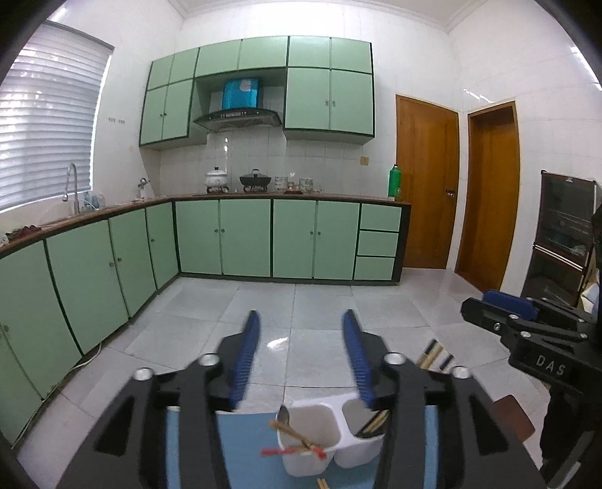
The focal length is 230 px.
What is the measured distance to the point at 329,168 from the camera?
2.249 meters

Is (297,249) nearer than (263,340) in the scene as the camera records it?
No

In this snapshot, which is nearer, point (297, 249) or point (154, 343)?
point (154, 343)

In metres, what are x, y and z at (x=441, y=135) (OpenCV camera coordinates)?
(1.639, -1.402, 2.064)

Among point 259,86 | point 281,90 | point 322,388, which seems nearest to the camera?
point 322,388

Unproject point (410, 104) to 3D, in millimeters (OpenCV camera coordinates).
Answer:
(1234, -1697, 1972)

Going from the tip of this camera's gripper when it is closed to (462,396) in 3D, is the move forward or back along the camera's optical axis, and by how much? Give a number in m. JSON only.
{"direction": "back", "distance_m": 0.076}

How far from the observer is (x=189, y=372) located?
7.2 cm

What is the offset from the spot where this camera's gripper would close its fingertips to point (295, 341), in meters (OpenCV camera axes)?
(-0.035, 0.475, 1.166)

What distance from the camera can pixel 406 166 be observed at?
2.203 m

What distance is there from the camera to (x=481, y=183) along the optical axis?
204.5 centimetres

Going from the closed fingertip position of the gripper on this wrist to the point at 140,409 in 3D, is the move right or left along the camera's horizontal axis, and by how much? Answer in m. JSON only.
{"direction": "left", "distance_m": 0.052}

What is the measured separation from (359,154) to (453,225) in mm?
1458

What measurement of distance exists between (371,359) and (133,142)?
8.629ft

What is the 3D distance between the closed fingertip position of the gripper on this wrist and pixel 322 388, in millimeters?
1031

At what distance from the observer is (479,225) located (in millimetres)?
2144

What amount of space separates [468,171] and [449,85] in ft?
3.801

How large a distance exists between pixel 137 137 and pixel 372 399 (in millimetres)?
2690

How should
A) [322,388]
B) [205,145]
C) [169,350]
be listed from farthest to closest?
[205,145] → [169,350] → [322,388]

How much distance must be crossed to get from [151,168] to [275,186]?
151.1 cm

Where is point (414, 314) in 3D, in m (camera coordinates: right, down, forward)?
(0.868, 0.450, 1.569)

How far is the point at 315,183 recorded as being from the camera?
7.540 ft

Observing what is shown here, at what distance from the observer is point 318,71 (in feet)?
5.078

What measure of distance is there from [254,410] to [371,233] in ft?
5.215

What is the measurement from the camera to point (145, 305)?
1.488m

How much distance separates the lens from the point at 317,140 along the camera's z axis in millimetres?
2133
